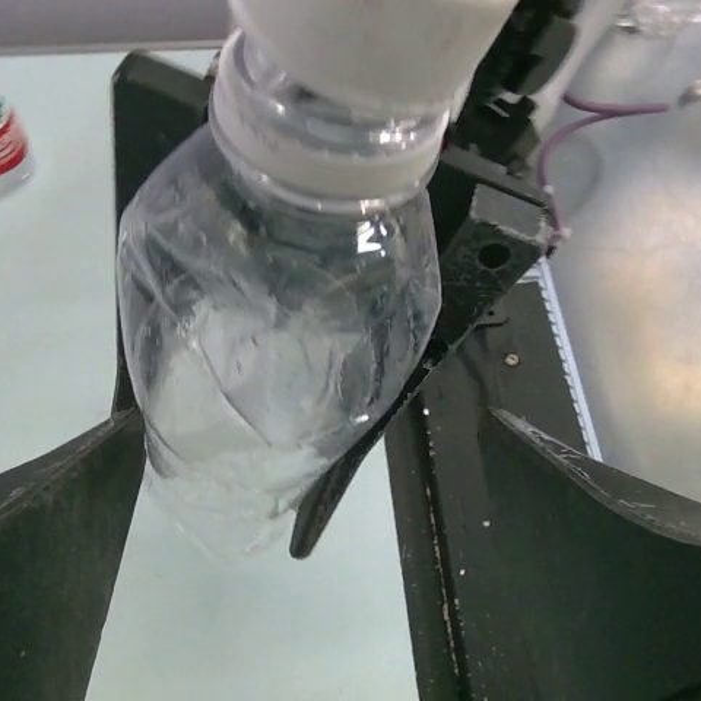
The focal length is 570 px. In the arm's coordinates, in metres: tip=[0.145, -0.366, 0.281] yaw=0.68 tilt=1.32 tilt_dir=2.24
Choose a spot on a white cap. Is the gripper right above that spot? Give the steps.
White cap: at (393, 57)
Spot straight below the gripper: (311, 422)
Offset right in the image ≈ 0.007 m
Offset up in the image ≈ 0.006 m
Image right, in the arm's axes = (cos(yaw), sin(yaw)) = (cos(0.68), sin(0.68)) = (0.778, 0.629)
Image up, in the arm's axes = (-sin(yaw), cos(yaw)) = (-0.629, 0.778)
Move = offset right × image right + offset up × image up = 0.007 × (0.778, 0.629) + 0.006 × (-0.629, 0.778) = (0.002, 0.009) m
New position = tip + move = (0.145, -0.366) + (0.002, 0.009) = (0.147, -0.357) m
Distance to move = √(0.002² + 0.009²) = 0.009 m
Lined up (within 0.02 m)? 0.009 < 0.02, so yes
